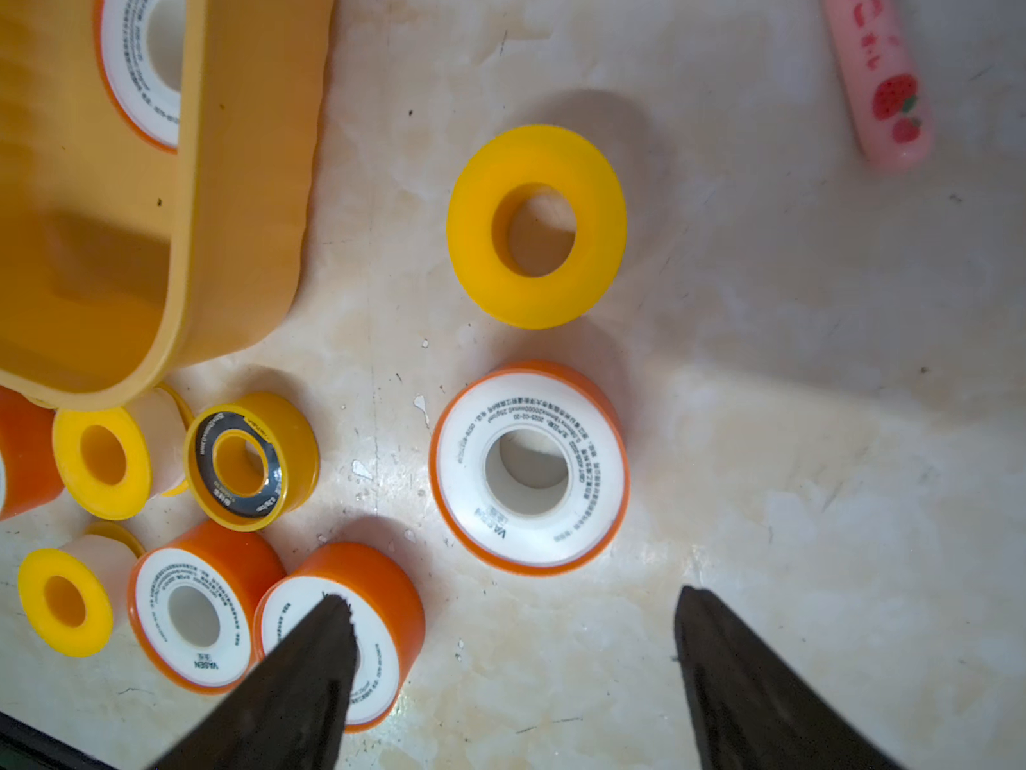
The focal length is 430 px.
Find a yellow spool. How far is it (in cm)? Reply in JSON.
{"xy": [533, 158], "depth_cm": 13.4}
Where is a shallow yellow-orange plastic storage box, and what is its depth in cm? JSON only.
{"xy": [109, 255], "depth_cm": 20.6}
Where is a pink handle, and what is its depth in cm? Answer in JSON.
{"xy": [892, 113], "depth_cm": 12.3}
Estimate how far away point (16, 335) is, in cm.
16.1
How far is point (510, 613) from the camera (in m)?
0.194
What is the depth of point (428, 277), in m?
0.175
